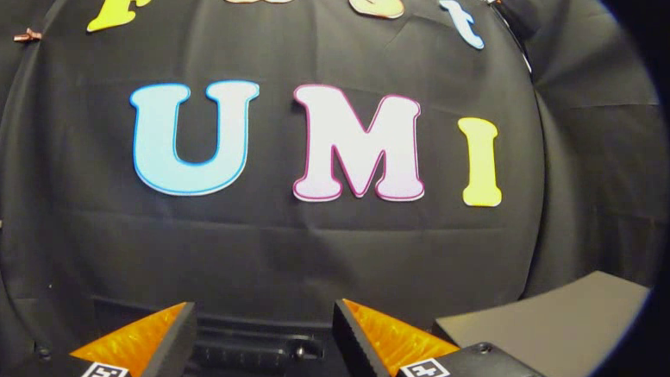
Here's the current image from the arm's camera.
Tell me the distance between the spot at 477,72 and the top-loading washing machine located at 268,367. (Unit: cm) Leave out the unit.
104.3
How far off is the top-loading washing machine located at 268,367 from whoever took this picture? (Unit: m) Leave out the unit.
0.233
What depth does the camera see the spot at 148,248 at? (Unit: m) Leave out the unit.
0.536
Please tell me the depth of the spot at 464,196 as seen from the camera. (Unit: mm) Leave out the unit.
769
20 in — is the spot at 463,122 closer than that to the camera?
No.
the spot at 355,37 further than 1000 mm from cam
No.
